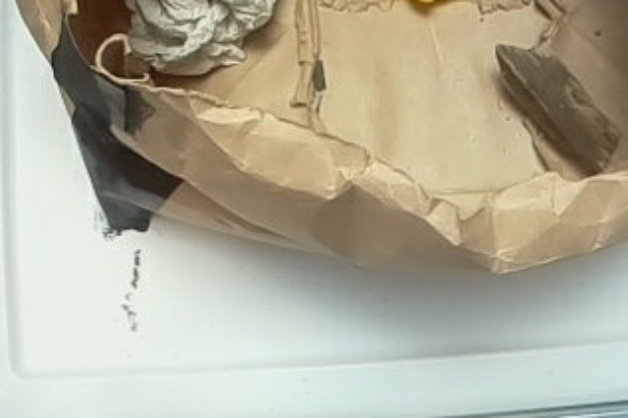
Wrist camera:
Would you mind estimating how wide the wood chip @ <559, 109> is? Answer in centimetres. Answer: 2.5 centimetres
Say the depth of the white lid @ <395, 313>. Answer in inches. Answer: 11.8 inches
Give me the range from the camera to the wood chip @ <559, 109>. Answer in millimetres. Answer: 273 millimetres
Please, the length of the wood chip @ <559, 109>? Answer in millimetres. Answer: 67 millimetres
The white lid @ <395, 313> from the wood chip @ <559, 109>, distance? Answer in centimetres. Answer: 11.4 centimetres
